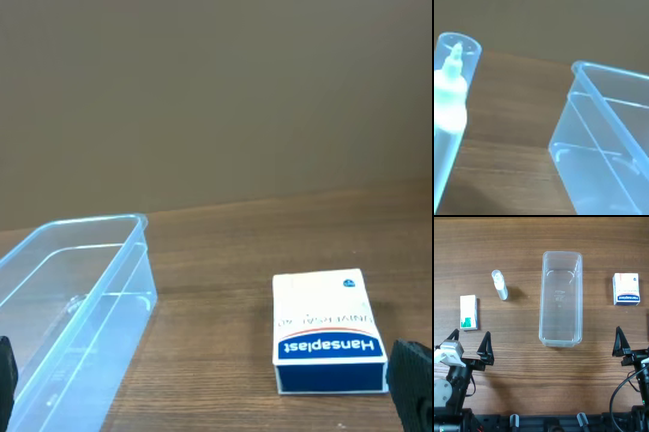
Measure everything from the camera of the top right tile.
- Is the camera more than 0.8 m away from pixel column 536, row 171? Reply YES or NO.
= NO.
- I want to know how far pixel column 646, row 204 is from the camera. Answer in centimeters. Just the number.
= 32.0
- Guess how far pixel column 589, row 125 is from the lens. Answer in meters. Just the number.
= 0.406
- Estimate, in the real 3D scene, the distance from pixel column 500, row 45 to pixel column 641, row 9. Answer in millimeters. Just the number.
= 214
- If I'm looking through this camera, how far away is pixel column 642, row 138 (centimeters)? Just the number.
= 51.6
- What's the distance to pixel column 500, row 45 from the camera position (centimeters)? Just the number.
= 64.5
